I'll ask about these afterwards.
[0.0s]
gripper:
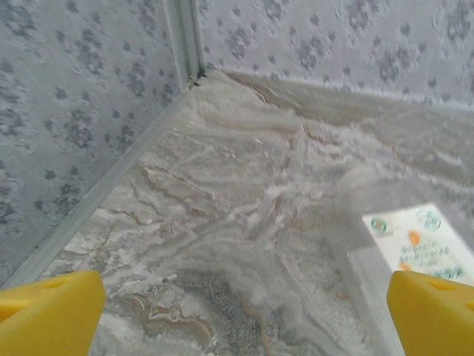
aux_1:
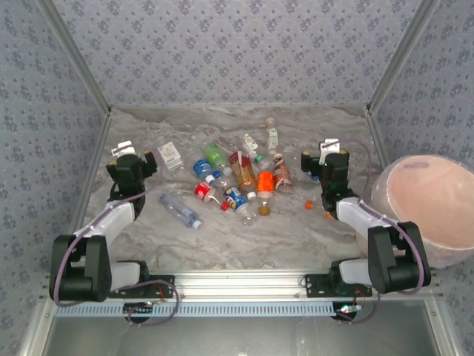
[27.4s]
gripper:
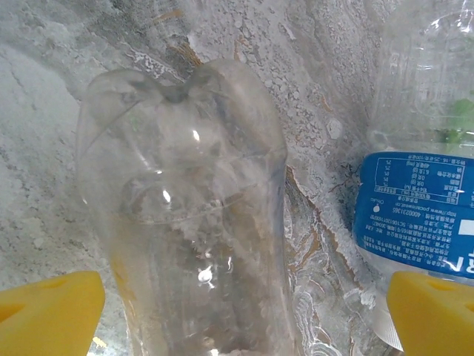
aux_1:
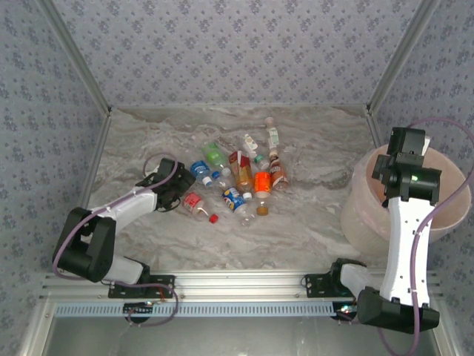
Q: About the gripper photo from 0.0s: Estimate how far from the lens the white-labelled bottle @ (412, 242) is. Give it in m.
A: 0.199 m
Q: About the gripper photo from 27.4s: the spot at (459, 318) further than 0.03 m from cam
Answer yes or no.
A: yes
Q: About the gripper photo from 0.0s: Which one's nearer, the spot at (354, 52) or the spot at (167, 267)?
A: the spot at (167, 267)
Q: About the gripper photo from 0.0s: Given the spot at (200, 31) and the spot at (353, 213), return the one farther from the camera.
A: the spot at (200, 31)
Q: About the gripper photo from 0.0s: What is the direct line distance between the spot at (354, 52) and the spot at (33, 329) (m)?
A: 0.453 m
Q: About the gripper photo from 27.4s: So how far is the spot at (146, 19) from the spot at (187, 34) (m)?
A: 0.016 m
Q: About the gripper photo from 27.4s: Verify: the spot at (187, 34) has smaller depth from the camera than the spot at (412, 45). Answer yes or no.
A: yes
